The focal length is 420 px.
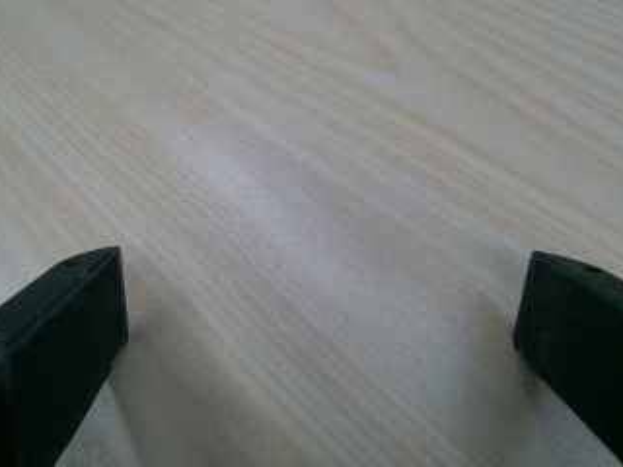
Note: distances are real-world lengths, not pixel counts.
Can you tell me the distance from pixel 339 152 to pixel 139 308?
0.227 feet

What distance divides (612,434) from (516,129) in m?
0.089

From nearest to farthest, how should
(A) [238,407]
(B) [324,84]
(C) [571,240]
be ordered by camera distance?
(A) [238,407], (C) [571,240], (B) [324,84]

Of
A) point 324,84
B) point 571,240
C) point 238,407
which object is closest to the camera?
point 238,407

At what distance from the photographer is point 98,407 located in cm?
8.8

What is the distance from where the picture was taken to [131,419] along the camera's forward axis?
0.088 meters

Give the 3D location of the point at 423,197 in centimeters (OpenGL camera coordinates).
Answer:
(3.0, 1.0, -11.9)

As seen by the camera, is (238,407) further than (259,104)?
No

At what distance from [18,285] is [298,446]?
7.7 centimetres

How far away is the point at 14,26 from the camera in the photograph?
141 mm

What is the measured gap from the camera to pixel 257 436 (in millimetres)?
88

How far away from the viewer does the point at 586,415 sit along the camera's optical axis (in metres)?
0.075

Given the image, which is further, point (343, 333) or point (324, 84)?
point (324, 84)

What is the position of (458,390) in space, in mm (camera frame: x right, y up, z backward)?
(32, -35, -96)

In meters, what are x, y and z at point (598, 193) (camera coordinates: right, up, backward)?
(0.079, 0.011, -0.123)

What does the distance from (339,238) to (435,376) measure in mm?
40

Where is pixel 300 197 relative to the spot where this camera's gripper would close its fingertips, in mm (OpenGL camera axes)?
(-3, 18, -3)

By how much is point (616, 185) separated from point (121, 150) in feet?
0.461

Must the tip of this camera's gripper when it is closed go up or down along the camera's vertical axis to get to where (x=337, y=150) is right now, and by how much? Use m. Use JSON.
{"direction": "up", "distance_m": 0.033}

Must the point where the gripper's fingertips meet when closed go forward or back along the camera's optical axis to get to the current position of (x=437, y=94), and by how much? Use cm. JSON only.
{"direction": "forward", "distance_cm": 2.4}

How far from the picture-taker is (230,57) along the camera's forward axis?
0.456 feet

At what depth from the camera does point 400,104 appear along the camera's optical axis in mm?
134

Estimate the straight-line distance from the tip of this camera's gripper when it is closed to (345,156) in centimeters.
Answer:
3.4

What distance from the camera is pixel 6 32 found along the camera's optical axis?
0.139 m

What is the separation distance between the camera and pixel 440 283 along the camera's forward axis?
107mm

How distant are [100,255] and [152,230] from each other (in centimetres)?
3.7
